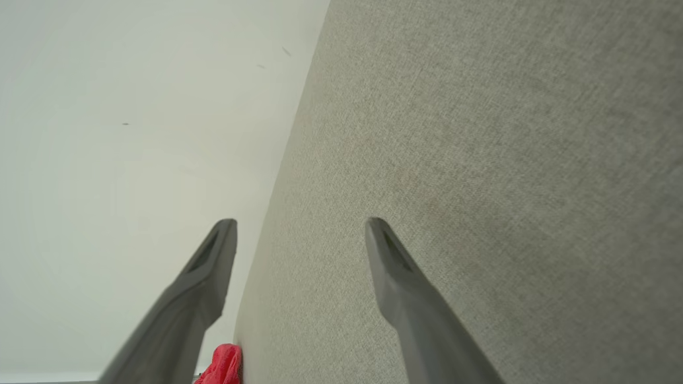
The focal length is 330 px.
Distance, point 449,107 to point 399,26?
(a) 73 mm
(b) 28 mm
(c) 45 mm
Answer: a
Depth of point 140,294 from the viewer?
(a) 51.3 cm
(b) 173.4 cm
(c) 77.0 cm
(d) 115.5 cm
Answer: c
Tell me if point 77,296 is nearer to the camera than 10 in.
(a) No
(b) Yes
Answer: a
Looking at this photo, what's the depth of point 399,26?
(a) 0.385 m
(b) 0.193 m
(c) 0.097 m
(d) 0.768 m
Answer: b
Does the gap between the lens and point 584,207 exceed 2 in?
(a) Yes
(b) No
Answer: a
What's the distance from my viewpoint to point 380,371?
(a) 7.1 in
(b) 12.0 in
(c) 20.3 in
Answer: a
